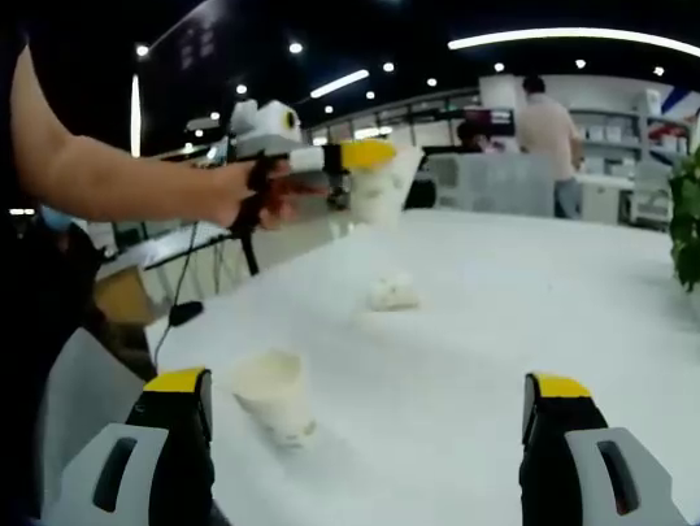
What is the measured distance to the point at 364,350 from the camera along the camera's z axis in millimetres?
388

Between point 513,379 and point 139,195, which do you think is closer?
point 139,195

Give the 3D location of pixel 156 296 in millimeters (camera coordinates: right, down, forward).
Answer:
(-1502, 273, 1733)

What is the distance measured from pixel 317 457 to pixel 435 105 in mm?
6101

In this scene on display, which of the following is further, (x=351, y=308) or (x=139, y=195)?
(x=351, y=308)

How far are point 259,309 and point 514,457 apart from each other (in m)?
0.523

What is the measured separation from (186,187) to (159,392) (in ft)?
0.749

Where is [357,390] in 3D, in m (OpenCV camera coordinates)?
(0.008, 0.158, 0.315)

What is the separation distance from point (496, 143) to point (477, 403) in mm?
3071

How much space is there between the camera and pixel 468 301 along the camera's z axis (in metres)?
0.458

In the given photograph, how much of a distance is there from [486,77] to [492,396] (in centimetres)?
552.9

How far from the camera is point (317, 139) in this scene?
5.801 metres

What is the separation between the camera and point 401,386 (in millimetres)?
308

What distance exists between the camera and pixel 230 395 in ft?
1.059

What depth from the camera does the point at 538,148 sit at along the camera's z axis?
5.433ft

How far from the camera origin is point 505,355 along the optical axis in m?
0.311

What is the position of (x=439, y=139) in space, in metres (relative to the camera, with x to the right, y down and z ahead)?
(1.868, -2.596, 5.146)

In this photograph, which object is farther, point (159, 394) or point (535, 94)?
point (535, 94)

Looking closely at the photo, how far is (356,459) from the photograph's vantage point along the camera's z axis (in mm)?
221

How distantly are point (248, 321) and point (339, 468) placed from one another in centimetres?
36.6

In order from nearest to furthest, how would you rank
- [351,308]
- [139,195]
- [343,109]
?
[139,195] → [351,308] → [343,109]

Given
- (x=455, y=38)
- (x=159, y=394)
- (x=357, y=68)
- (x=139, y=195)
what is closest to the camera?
(x=159, y=394)

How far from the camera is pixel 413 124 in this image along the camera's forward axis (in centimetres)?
522.0
